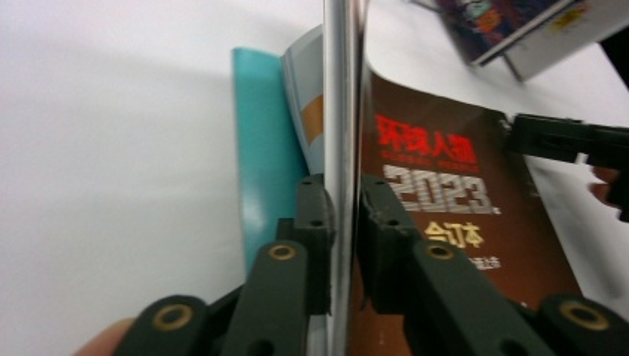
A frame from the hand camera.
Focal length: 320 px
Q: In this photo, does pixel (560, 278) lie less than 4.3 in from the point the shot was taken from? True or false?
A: False.
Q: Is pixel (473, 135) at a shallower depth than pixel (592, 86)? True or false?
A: True.
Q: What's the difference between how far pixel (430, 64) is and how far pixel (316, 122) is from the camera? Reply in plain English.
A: Depth-wise, pixel (430, 64) exceeds pixel (316, 122) by 5 in.
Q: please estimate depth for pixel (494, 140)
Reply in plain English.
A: Seen from the camera, pixel (494, 140) lies at a depth of 9 in.
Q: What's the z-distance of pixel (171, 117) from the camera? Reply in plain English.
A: Judging by eye, pixel (171, 117) is 4 in from the camera.
